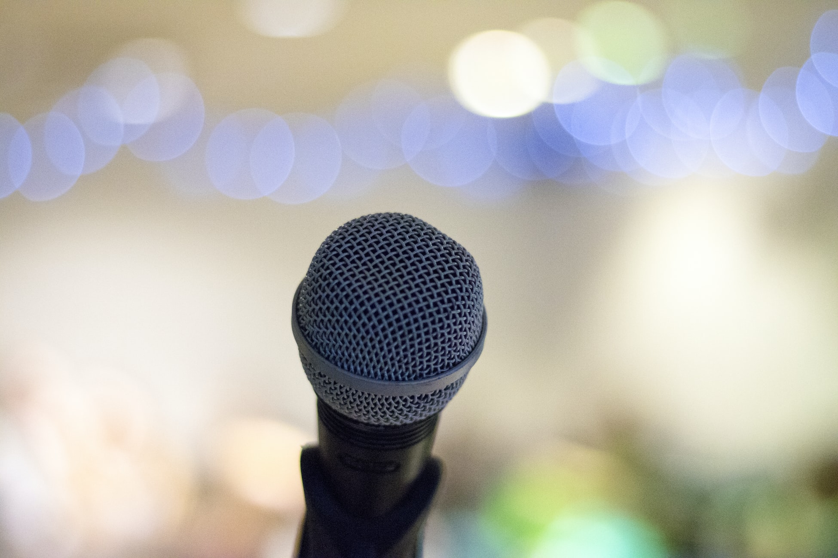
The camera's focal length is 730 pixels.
the black microphone body located at column 372, row 459_width:
30 millimeters
the wire mesh head breadth:
48 millimeters
